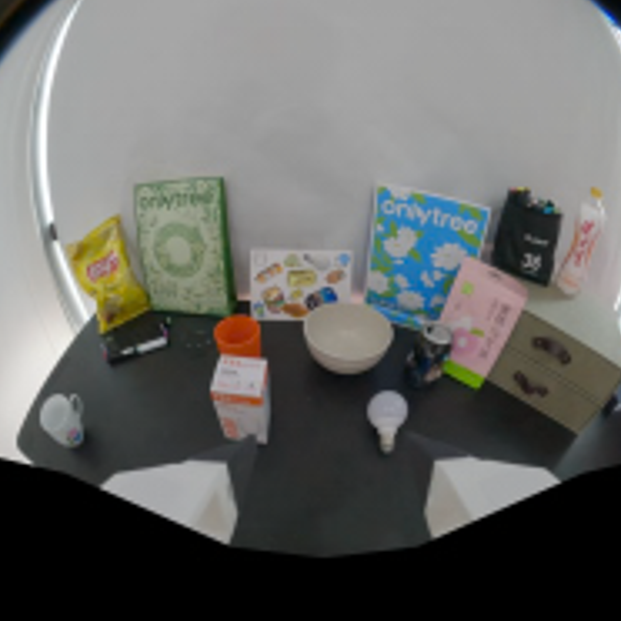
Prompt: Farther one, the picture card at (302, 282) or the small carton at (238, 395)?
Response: The picture card, I'd say.

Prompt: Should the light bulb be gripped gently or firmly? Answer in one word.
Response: Gently

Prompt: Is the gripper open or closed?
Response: The gripper is open, with its two white fingers spread apart.

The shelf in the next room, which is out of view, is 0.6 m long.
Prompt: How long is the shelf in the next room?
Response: 0.6 m

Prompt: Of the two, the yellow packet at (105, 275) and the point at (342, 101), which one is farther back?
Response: It's the yellow packet at (105, 275).

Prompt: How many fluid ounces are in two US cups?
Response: There are 16 US fluid ounces in two US cups.

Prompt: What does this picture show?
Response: A gripper faces a dark table holding various everyday items, set against a plain pale wall.

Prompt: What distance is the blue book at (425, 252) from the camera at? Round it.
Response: About 49 centimeters from the camera.

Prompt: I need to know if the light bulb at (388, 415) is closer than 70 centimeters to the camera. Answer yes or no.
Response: Yes.

